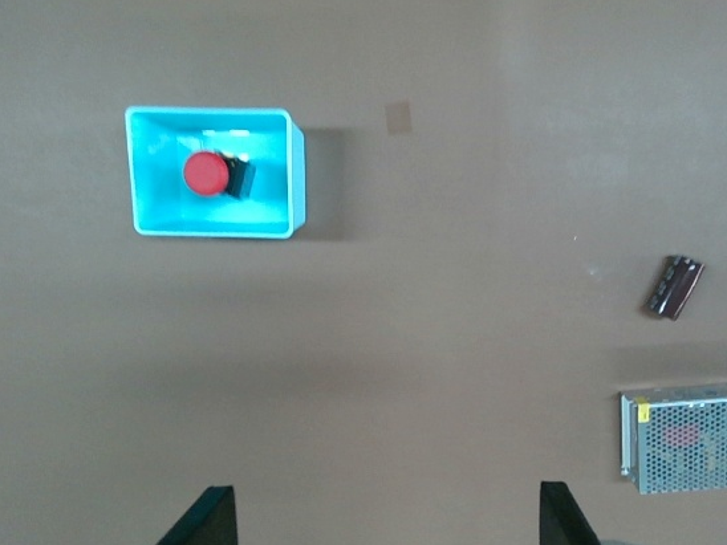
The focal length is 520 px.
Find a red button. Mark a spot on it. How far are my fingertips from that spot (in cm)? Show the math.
Where the fingertips would meet: at (391, 495), depth ≈ 16.4 cm
Red button: at (204, 170), depth ≈ 43.8 cm
Ahead = object depth - fingertip depth = 43.8 - 16.4 = 27.4 cm
Right of the fingertips ≈ -17.7 cm
Down from the fingertips ≈ -17.5 cm
Distance = √(ahead² + right² + down²) = √(27.4² + (-17.7)² + (-17.5)²) = 37.0 cm
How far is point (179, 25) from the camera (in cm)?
48.9
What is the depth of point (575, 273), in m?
0.52
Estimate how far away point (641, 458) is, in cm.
52.1
